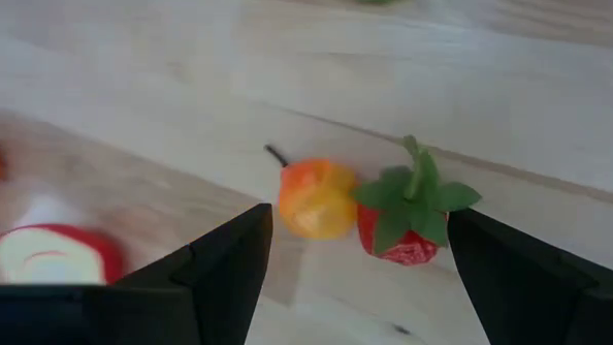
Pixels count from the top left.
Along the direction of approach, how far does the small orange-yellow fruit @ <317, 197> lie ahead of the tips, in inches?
0.6
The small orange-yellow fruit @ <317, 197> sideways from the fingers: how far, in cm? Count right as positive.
-1.5
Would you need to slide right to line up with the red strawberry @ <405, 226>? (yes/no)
yes
